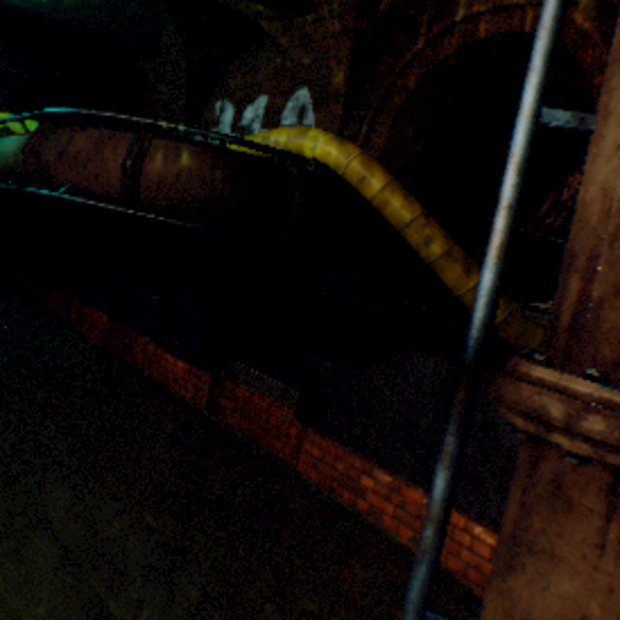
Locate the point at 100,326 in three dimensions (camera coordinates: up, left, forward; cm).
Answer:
(-25, 346, 1140)

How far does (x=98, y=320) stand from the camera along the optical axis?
11520 mm

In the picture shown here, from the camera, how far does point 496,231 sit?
10.5 ft

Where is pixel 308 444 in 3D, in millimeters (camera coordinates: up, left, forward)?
(-1232, 92, 7096)

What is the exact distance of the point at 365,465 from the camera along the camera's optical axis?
6.51 m

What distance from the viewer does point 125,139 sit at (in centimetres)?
825

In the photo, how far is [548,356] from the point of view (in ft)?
10.1

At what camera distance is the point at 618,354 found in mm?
2823

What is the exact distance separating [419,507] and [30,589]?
22.8 feet

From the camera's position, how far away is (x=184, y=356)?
8.97 meters

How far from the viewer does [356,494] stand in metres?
6.54

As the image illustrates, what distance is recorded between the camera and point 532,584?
9.75 ft

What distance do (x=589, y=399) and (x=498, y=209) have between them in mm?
864

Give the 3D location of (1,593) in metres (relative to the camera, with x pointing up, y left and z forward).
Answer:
(-4.05, 4.48, 10.13)
